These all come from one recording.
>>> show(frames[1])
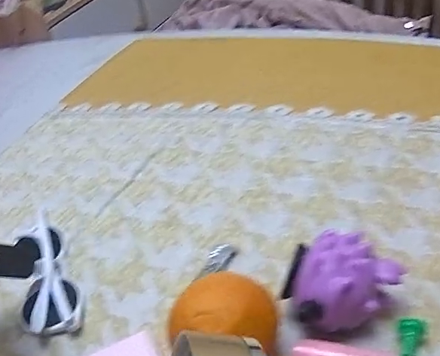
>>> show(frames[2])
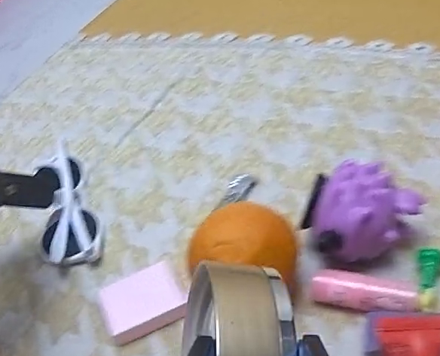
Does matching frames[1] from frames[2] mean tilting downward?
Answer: No.
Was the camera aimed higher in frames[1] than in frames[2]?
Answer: Yes.
